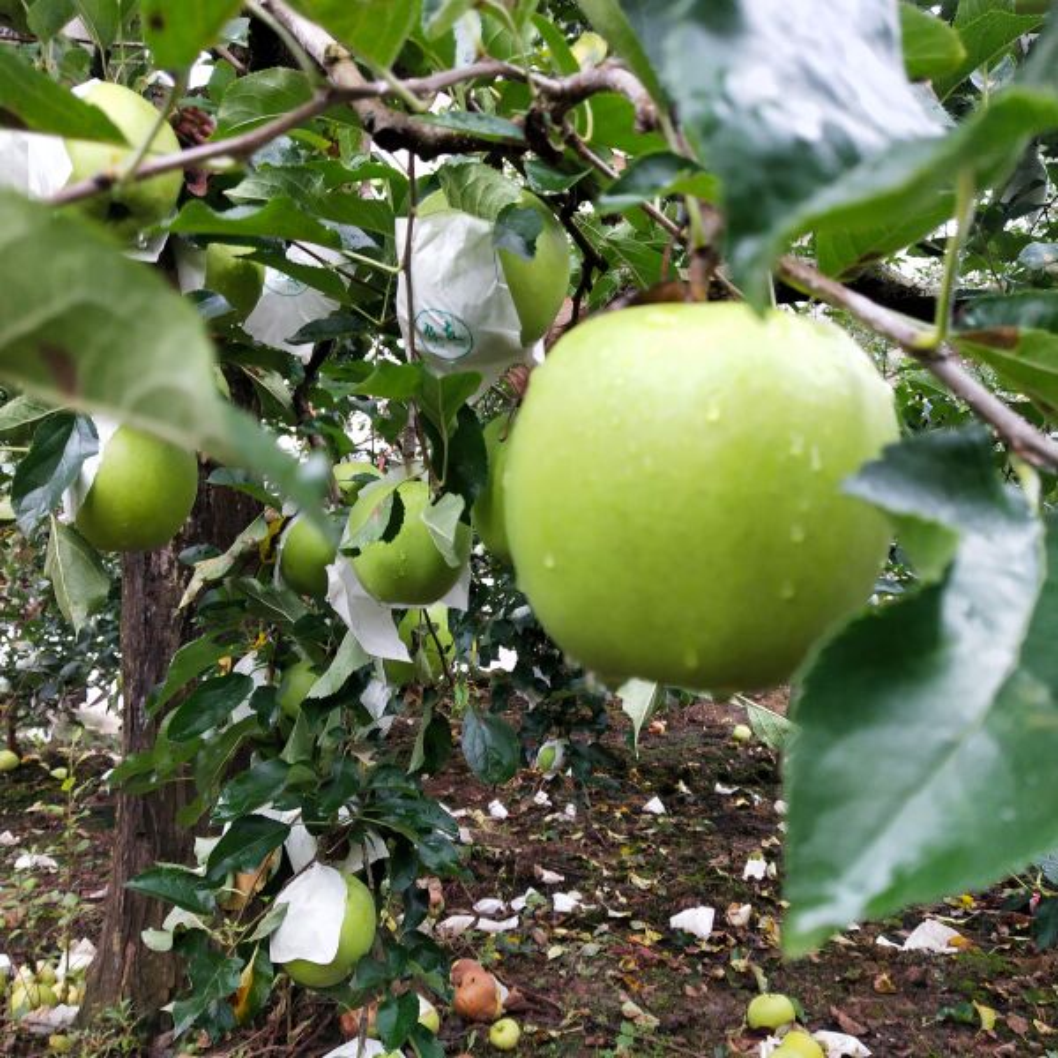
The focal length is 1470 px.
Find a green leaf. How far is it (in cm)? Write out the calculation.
Location: (924, 711)
Edges: (875, 916), (988, 439)
Size in pixels = sqrt((988 - 875)^2 + (916 - 439)^2) = 490 px
Real size: about 8.8 cm
Depth = focal length * real size / size in pixels = 1470 * 8.8 / 490 = 26.4 cm
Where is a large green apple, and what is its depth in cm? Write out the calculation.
Location: (697, 491)
Edges: (588, 667), (806, 321)
Size in pixels = sqrt((806 - 588)^2 + (667 - 321)^2) = 409 px
Real size: about 8.5 cm
Depth = focal length * real size / size in pixels = 1470 * 8.5 / 409 = 30.6 cm
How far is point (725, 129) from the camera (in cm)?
26.4
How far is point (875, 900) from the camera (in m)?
0.257
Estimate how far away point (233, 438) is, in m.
0.245
